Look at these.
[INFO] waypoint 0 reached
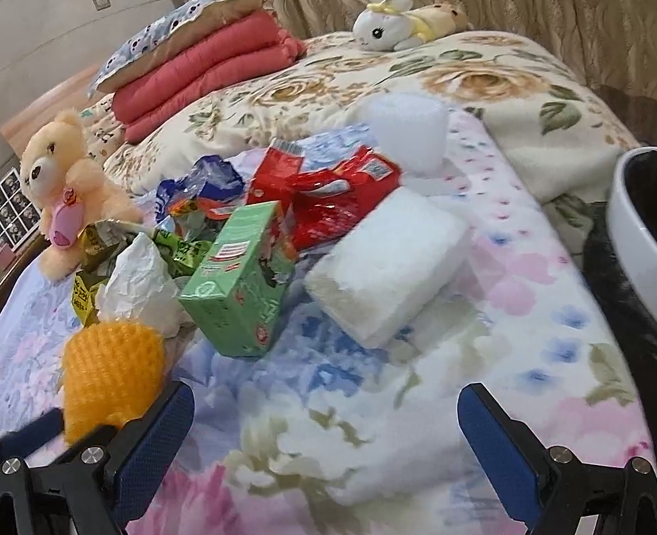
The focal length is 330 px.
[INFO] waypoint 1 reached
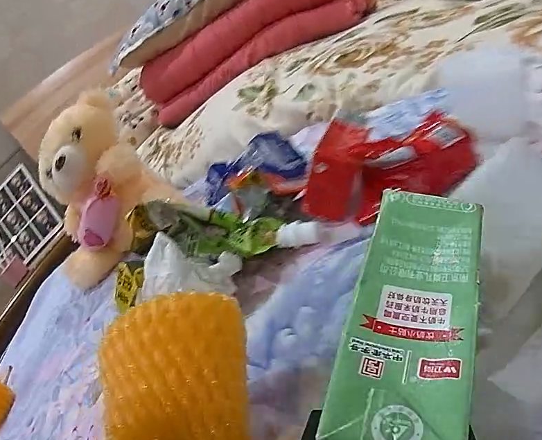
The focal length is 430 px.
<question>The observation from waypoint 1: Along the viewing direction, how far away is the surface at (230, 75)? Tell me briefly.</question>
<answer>Approximately 37.8 inches.</answer>
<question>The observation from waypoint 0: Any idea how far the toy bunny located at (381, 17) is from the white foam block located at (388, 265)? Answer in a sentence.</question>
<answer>It's about 28.8 inches.</answer>
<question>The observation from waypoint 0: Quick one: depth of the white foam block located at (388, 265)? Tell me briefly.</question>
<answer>Maybe 6.0 inches.</answer>
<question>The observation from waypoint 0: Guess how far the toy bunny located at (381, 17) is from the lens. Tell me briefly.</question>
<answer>23.6 inches, roughly.</answer>
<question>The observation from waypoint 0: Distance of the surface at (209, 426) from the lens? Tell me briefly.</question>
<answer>Estimated at 5.9 inches.</answer>
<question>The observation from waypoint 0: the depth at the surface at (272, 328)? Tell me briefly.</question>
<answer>About 7.1 inches.</answer>
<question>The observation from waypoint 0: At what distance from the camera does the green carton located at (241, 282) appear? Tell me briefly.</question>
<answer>Depth: 6.1 inches.</answer>
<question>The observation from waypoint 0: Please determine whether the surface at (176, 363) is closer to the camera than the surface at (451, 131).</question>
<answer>yes</answer>
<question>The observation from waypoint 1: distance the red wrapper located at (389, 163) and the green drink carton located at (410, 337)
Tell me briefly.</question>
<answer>About 6.5 inches apart.</answer>
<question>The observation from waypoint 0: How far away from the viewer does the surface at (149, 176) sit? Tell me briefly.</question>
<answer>Looks like 27.2 inches.</answer>
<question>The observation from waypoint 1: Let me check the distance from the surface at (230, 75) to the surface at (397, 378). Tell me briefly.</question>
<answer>Around 37.8 inches, point to point.</answer>
